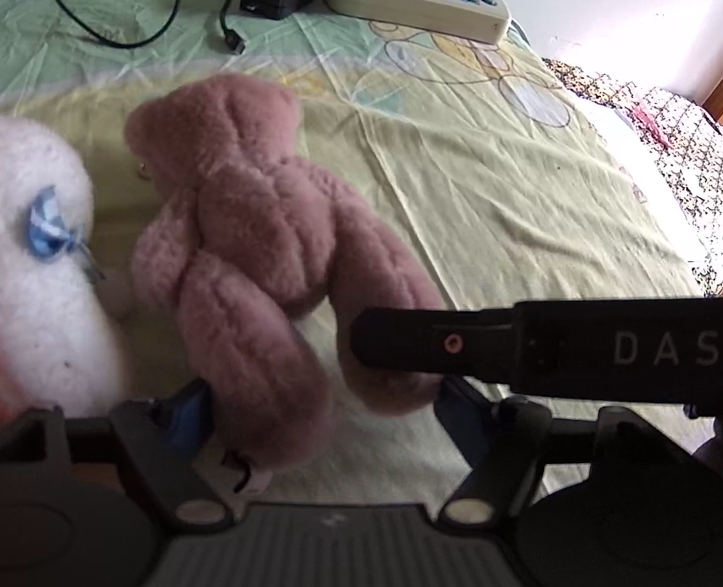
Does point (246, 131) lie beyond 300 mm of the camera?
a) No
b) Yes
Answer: a
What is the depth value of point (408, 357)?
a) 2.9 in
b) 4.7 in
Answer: b
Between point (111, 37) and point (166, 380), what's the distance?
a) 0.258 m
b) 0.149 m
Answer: a
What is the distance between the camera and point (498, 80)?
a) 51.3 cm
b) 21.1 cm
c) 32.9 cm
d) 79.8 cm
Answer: c
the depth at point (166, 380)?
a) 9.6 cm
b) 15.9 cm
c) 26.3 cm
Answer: b
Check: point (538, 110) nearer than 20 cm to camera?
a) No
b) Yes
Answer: a
